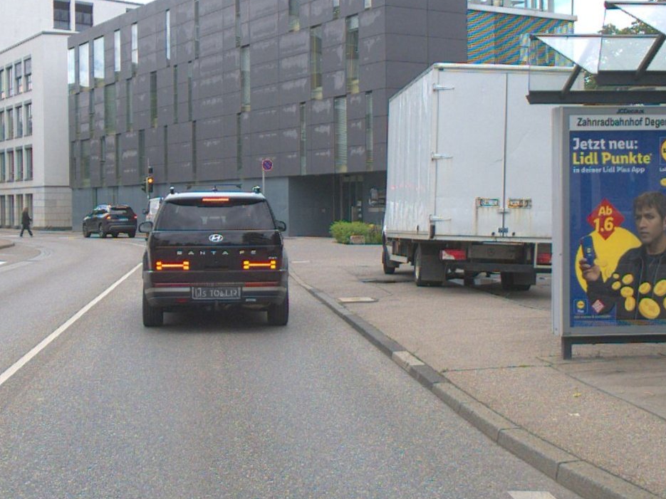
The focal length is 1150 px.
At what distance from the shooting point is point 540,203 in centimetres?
1821

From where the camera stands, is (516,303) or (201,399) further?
(516,303)

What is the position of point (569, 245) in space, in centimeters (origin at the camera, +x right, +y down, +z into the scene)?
(214, -4, 1073)

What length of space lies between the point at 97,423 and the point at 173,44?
2332 inches

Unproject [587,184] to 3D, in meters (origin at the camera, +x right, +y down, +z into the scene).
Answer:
(2.30, -0.57, 10.75)

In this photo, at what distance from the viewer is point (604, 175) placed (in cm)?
1076

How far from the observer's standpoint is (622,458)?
6.89 m

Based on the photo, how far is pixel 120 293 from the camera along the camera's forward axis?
20.3 meters

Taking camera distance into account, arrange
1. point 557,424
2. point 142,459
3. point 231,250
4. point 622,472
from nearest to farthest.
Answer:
point 622,472, point 142,459, point 557,424, point 231,250

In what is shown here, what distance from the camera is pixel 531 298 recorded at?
18338 mm

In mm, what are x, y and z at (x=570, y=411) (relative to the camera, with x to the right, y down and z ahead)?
(1644, 1074, 8251)

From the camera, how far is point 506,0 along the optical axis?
54.1m

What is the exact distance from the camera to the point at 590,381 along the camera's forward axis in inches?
378

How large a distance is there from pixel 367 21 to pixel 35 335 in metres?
36.6

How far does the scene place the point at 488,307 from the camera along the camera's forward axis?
15.6 m

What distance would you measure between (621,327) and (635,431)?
11.3 ft

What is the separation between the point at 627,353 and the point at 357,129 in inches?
1527

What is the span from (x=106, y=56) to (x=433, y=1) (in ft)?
107

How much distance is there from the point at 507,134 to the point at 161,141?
50.9 metres

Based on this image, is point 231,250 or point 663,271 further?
point 231,250

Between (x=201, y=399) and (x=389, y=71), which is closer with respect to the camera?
(x=201, y=399)

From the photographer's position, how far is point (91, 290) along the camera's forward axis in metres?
21.3

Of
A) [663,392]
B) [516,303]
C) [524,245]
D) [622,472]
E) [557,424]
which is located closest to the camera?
[622,472]
